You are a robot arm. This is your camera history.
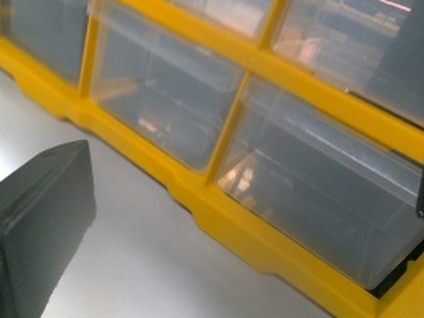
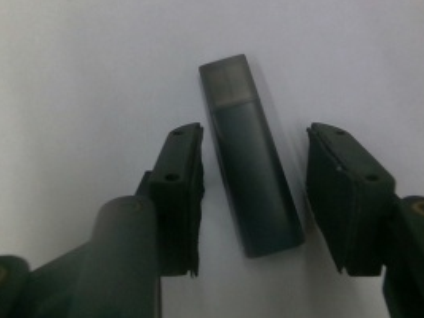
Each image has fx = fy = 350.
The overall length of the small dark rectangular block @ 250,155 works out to 6.1 centimetres.
